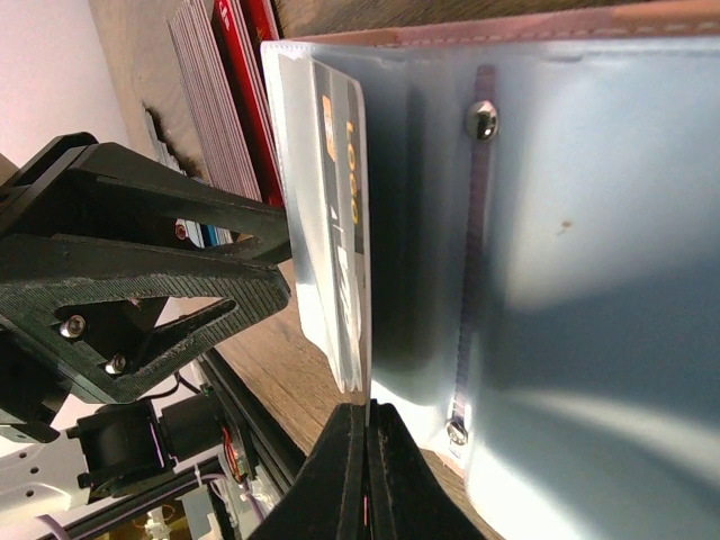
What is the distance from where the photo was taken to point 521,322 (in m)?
0.07

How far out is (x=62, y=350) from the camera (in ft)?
0.44

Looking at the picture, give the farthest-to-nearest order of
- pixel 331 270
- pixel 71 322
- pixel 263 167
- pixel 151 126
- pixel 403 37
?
pixel 151 126, pixel 263 167, pixel 71 322, pixel 331 270, pixel 403 37

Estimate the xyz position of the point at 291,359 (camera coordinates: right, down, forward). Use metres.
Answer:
(-0.035, 0.047, 0.231)

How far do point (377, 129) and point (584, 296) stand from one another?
0.151 feet

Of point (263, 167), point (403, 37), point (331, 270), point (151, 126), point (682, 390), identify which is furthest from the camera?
point (151, 126)

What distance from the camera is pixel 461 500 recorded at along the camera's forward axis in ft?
0.41

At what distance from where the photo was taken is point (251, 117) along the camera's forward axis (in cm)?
15.6

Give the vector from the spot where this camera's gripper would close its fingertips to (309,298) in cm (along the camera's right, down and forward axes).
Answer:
(-1.6, -2.6, 3.6)

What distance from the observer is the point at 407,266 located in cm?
9.0

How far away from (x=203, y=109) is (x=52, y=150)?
6.1 cm

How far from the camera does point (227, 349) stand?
399 mm

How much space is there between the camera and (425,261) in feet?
0.28

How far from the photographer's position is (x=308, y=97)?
0.09 metres

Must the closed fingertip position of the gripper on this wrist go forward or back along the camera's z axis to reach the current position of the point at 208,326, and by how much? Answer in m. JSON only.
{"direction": "forward", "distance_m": 0.045}

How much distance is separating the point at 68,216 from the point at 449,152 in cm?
13.4

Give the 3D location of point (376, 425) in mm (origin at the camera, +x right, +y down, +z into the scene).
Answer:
(3, 29, 81)

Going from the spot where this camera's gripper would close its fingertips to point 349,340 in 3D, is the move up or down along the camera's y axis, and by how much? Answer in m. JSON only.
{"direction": "up", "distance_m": 0.018}

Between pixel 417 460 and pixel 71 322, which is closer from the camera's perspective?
pixel 417 460

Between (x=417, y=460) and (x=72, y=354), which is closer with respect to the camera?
(x=417, y=460)

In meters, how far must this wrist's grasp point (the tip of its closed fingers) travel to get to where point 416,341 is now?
0.02

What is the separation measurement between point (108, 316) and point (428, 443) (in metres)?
0.11

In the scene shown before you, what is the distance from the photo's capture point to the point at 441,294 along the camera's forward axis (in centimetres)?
8.9

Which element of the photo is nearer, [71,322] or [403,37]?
[403,37]

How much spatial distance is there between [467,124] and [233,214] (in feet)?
0.32

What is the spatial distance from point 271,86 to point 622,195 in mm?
84

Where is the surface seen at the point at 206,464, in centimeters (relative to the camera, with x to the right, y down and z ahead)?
(-25.8, 33.1, 74.4)
